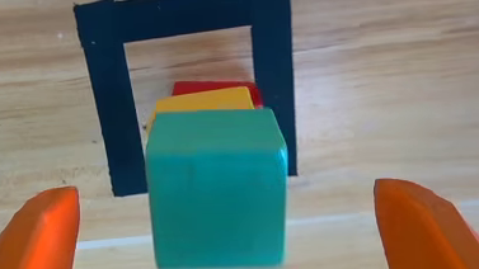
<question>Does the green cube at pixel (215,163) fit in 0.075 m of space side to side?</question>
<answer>Yes.</answer>
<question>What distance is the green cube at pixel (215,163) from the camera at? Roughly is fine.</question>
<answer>0.14 m.</answer>
